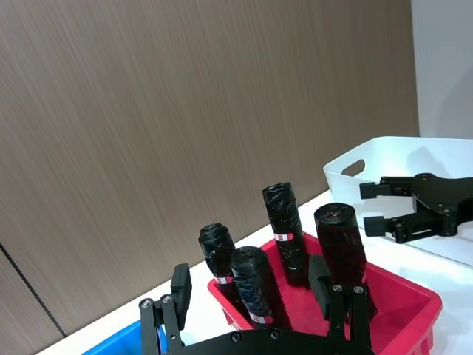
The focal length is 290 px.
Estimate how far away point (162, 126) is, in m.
0.530
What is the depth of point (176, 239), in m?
0.581
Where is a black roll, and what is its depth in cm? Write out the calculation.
Position in the image: (255, 280)
Edge pixels: (241, 296), (276, 284)
Apparent span = √((276 − 241)² + (296 − 284)²) = 37 px
True span ≈ 4.0 cm
Distance = focal length × true span ÷ apparent span = 290 × 4.0 ÷ 37 = 31.4 cm
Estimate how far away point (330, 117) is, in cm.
70.1
